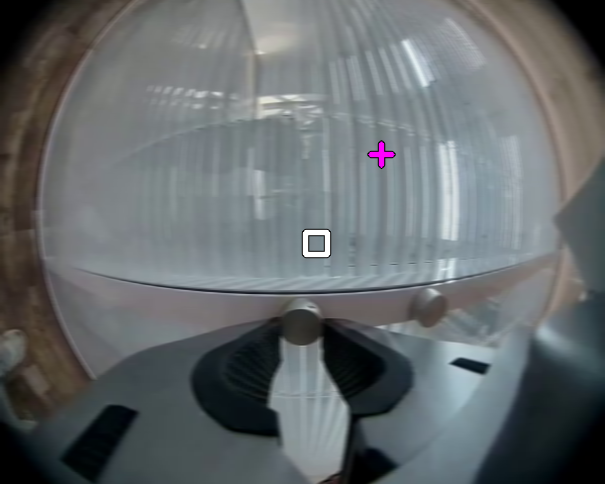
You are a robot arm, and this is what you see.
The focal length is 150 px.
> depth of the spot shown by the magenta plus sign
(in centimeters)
The range from the camera to the spot shown by the magenta plus sign is 12.8 cm.
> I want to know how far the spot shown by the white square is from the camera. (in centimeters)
The estimated depth of the spot shown by the white square from the camera is 13.0 cm.
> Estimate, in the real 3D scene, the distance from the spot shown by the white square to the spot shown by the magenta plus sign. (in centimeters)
The spot shown by the magenta plus sign lies at a distance from the spot shown by the white square of about 10.8 cm.
